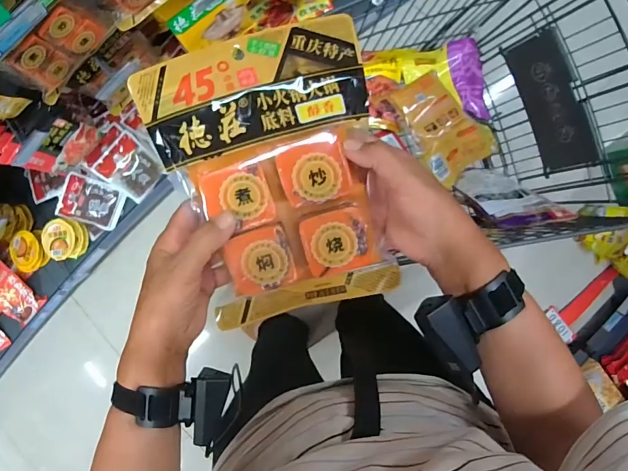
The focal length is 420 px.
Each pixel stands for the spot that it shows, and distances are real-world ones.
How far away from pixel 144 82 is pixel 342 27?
16.7cm

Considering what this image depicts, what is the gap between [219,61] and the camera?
1.041 ft

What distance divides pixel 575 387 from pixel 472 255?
0.149 metres

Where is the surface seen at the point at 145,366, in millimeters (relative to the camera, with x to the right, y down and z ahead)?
(-138, 107, 313)

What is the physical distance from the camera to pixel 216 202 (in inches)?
13.68

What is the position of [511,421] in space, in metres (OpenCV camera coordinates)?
(0.184, 0.155, 0.319)

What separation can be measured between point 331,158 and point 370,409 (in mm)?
218

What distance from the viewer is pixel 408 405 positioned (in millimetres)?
361

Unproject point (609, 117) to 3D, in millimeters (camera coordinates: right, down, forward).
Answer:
(547, -236, 609)

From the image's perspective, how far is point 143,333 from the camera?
1.041 ft

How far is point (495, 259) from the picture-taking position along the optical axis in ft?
1.081

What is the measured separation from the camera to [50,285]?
3.721 feet

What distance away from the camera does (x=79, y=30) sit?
1.689 feet

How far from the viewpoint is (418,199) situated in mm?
325

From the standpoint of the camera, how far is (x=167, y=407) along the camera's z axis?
1.042 feet

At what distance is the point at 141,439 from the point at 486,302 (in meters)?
0.311
